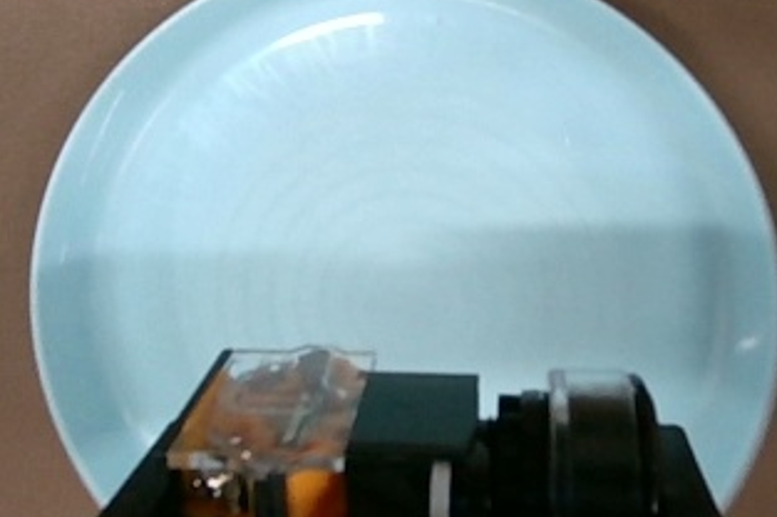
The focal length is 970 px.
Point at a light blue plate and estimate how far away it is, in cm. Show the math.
Location: (413, 152)
Edges: (40, 222), (770, 222)
Size in pixels = 770 - 40 = 730 px
Physical size ≈ 17.4 cm
Distance from the camera = focal length · physical size / size in pixels = 970 · 17.4 / 730 = 23.1 cm
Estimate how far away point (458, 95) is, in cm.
23.3
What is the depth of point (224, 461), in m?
0.124
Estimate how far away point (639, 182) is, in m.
0.234
